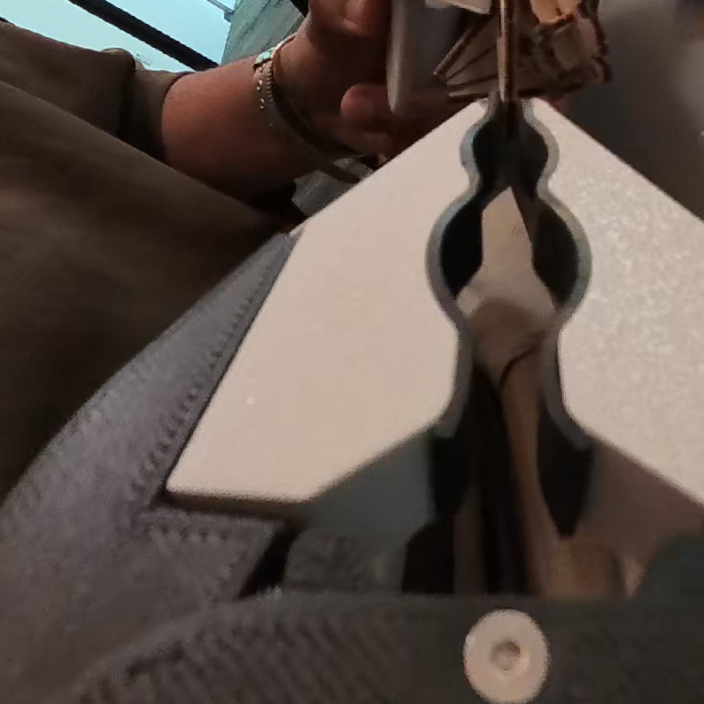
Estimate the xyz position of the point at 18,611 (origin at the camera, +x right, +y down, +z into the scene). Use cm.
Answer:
(-2.4, 1.8, 7.0)

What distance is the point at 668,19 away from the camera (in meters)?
0.21

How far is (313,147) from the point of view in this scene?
0.32m

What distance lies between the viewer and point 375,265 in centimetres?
9.2

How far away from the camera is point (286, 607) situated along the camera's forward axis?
0.06 m

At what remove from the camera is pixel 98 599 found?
0.228ft

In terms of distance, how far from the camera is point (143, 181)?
0.34 meters

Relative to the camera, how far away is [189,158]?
0.38 meters

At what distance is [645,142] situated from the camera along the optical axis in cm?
20.5

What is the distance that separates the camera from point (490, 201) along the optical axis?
0.27m
